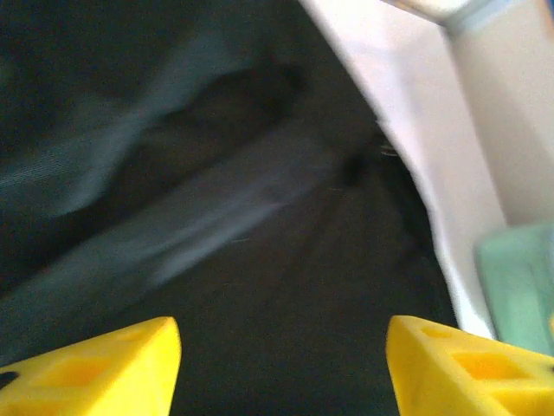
which nearer the surface at (197, 301) vs the surface at (492, 328): The surface at (197, 301).
sensor-to-surface at (454, 184) distance: 0.480 meters.
the surface at (441, 29) depth from viewpoint: 0.598 meters.
